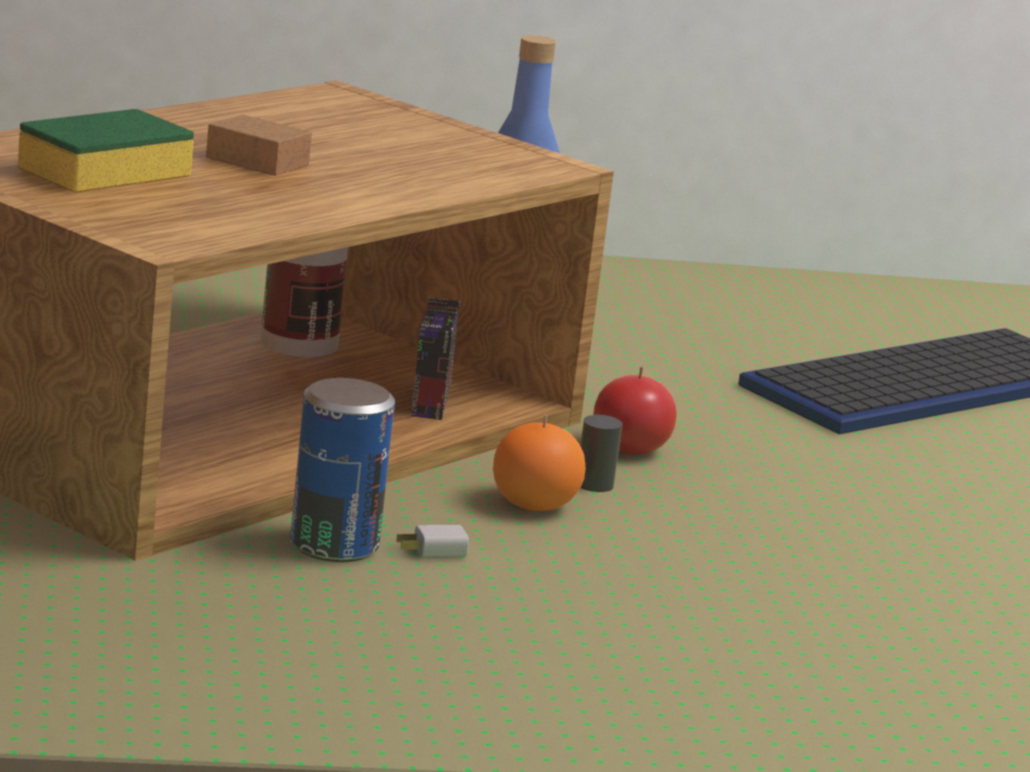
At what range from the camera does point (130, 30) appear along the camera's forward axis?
2675 millimetres

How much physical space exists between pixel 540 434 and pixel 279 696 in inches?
15.98

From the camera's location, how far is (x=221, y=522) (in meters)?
2.03

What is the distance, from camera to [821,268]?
285.8cm

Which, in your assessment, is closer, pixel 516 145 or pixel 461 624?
pixel 461 624

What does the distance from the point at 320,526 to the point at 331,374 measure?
361 millimetres

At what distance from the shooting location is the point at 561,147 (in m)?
2.77

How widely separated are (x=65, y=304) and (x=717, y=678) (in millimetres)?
533

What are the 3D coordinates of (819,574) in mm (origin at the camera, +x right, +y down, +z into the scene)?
(231, 143, 2095)

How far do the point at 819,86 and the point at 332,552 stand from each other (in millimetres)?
995

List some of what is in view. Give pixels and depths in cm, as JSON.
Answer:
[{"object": "box", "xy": [435, 358], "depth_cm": 224.9}, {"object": "can", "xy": [342, 469], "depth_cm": 198.2}]

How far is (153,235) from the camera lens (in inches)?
77.27

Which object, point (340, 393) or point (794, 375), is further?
point (794, 375)

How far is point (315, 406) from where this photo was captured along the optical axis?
1976mm

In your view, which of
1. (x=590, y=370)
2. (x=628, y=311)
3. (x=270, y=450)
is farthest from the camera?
(x=628, y=311)

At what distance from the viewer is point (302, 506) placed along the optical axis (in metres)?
2.00

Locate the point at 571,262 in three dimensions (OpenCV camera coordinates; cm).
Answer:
(4.7, -10.3, 230.0)

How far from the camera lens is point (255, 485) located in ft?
6.85
